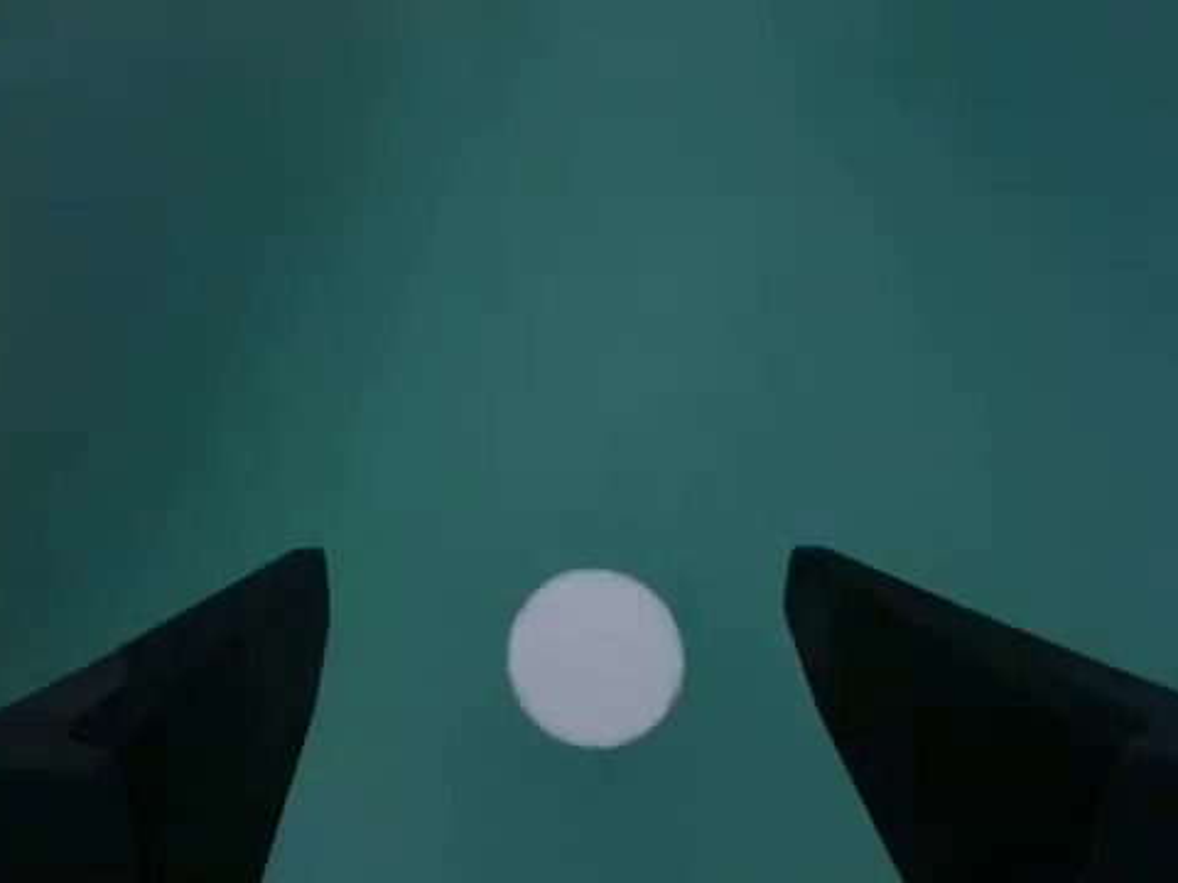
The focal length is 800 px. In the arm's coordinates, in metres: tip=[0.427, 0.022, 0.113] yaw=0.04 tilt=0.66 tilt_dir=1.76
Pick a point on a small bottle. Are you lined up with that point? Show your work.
Small bottle: at (597, 658)
Where the gripper would land if it went straight down: (569, 616)
Gap right in the picture ≈ 0.005 m
Gap up in the picture ≈ -0.007 m
Picture right, in the arm's axes = (cos(yaw), sin(yaw)) = (cos(0.04), sin(0.04)) = (0.999, 0.040)
Picture up, in the arm's axes = (-sin(yaw), cos(yaw)) = (-0.040, 0.999)
Move = gap right × picture right + gap up × picture up = 0.005 × (0.999, 0.040) + (-0.007) × (-0.040, 0.999) = (0.005, -0.007) m
New position = tip + move = (0.427, 0.022) + (0.005, -0.007) = (0.432, 0.015) m
Distance to move = √(0.005² + (-0.007)²) = 0.009 m
Lined up (within 0.02 m)? 0.009 < 0.02, so yes
